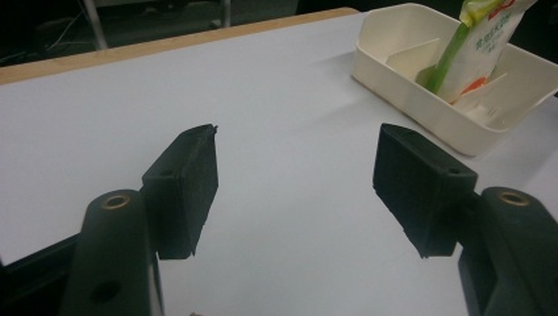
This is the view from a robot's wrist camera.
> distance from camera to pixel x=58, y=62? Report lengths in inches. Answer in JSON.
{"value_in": 15.4}
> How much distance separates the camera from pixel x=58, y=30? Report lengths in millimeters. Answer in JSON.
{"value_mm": 1616}
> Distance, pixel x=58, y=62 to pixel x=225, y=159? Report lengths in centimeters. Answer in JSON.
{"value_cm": 30.2}
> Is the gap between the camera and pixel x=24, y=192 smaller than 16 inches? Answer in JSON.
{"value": true}
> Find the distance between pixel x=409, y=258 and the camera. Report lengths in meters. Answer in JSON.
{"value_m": 0.242}
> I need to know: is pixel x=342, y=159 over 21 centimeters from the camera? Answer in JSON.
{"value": true}
